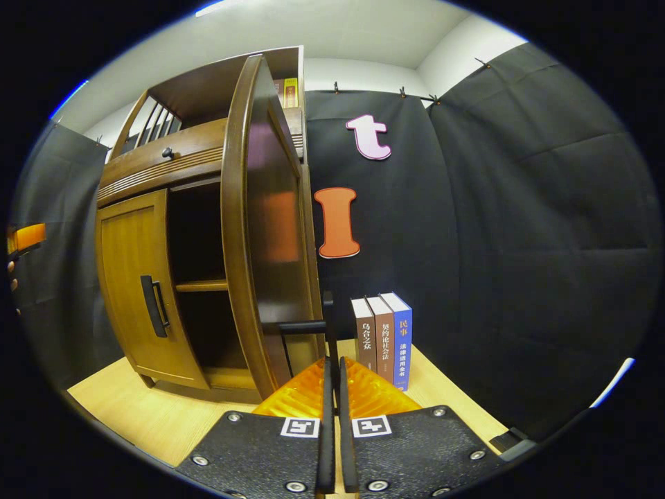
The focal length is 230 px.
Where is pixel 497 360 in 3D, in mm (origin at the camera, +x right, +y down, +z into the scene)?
(706, 523, 626)

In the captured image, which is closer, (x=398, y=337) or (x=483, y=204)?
(x=398, y=337)

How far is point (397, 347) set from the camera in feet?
1.462

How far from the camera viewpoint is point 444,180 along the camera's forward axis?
3.107 ft

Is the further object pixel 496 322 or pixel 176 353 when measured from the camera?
pixel 496 322

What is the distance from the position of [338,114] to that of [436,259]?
96.0cm

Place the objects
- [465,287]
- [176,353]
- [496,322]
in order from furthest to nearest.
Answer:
[465,287] → [496,322] → [176,353]

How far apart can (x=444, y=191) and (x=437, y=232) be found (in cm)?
23.8

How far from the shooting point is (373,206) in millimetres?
949

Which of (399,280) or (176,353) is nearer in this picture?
(176,353)

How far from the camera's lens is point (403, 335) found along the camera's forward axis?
442 mm

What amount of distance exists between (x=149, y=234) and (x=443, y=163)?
1.225m

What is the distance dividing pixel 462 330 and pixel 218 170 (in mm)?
1173

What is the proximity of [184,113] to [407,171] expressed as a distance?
1.129 m

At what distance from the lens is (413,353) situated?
2.161ft

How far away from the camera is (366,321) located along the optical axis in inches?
17.63

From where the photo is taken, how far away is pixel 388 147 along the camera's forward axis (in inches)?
37.73

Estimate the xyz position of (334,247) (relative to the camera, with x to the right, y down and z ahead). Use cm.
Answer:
(0.8, -0.8, 94.1)

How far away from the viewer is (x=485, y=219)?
77.8 cm

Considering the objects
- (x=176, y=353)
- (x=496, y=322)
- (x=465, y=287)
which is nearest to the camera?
(x=176, y=353)

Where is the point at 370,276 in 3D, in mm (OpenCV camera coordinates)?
(166, 135, 946)

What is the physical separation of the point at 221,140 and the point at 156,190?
186 millimetres

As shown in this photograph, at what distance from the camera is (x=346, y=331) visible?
3.103ft
